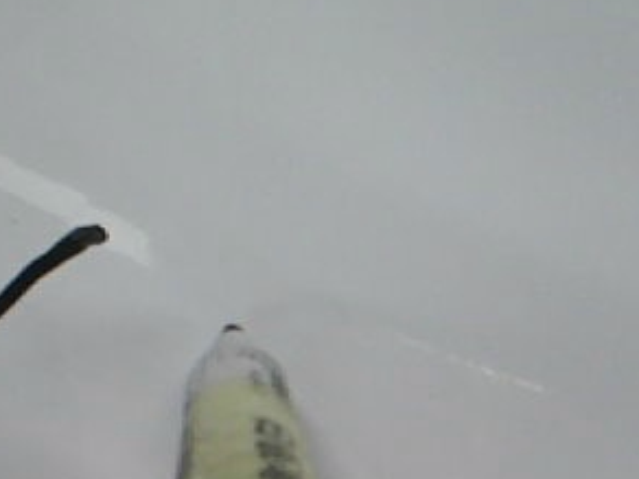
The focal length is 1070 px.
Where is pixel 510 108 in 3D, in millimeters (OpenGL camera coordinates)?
(31, 21, -179)

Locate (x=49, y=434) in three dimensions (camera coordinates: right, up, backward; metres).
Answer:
(-0.054, -0.039, -0.210)

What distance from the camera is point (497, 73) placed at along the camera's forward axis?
0.180 metres

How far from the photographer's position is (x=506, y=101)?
179mm

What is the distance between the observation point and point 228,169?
197 millimetres

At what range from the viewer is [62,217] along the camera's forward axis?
0.210 m

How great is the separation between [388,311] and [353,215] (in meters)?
0.018

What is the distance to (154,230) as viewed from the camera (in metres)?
0.203

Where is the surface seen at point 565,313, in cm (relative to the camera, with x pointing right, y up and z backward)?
(4.0, -1.2, -17.5)

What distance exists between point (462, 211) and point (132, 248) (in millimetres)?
64

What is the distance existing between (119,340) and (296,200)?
0.045 m

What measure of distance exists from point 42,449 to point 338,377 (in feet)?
0.214

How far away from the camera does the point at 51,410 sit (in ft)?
0.689

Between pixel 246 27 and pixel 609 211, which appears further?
pixel 246 27

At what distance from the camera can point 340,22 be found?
190 mm

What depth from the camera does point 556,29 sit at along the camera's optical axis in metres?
0.177

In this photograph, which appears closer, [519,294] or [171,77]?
[519,294]

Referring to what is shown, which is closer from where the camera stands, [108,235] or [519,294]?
[519,294]

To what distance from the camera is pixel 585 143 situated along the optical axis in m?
0.175

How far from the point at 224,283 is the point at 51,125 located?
0.159 feet
